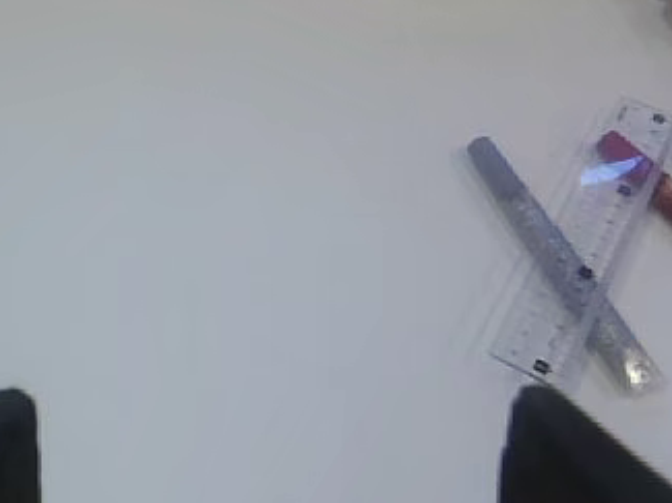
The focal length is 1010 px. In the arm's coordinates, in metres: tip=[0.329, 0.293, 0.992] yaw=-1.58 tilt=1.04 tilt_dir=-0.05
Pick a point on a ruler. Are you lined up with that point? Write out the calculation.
Ruler: pixel (561, 315)
Going straight down, the gripper lands: below the picture
Error right in the picture ~ 0.136 m
Error up in the picture ~ 0.167 m
Picture right, in the arm's axes = (cos(yaw), sin(yaw)) = (cos(-1.58), sin(-1.58)) = (-0.009, -1.000)
Picture up, in the arm's axes = (-sin(yaw), cos(yaw)) = (1.000, -0.009)
Move = error right * picture right + error up * picture up = 0.136 * (-0.009, -1.000) + 0.167 * (1.000, -0.009) = (0.166, -0.138) m
Goal = tip + move = (0.329, 0.293) + (0.166, -0.138) = (0.495, 0.155) m
Distance to move = sqrt(0.166**2 + (-0.138)**2) = 0.216 m
Lined up (within 0.02 m)? 0.216 >= 0.02, so no
